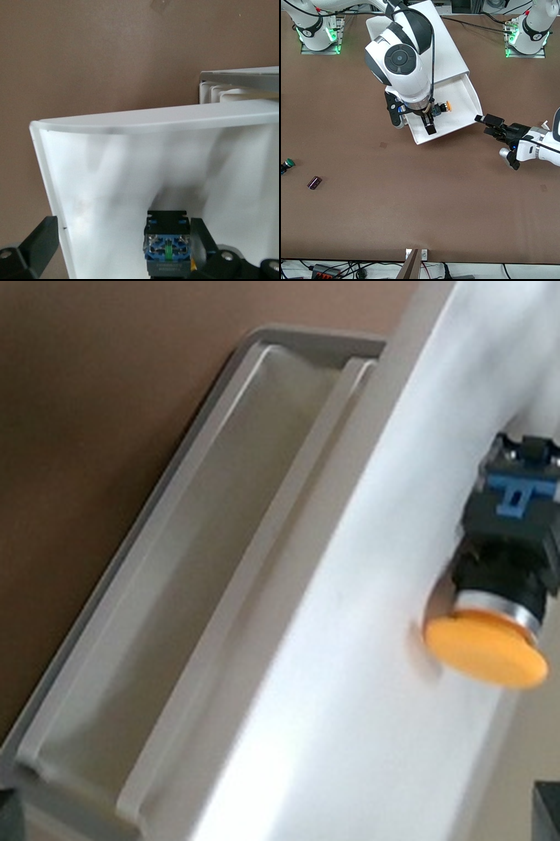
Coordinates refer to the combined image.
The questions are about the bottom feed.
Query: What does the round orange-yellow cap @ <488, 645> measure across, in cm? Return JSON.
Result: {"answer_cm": 4.0}
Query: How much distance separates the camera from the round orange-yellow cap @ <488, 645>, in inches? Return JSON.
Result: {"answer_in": 10.5}
